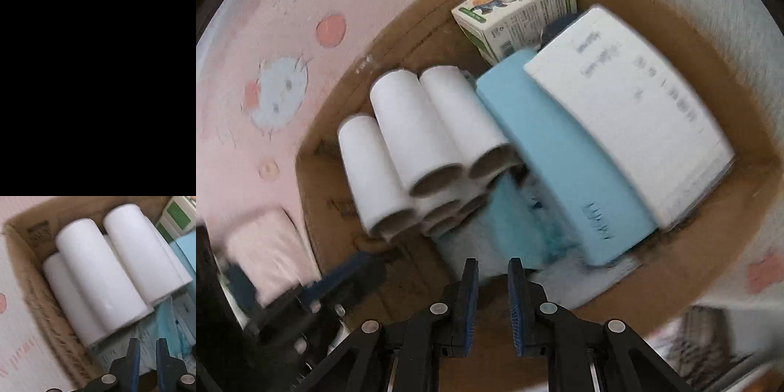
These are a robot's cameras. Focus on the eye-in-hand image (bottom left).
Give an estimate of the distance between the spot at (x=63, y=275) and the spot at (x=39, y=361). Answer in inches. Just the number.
7.2

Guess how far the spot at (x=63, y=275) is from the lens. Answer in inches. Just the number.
7.1

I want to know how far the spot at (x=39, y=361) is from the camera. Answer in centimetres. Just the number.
28.9

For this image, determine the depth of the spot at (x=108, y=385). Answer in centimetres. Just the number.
7.6

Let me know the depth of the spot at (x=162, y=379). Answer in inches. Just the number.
3.0

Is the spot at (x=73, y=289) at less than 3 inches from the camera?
No

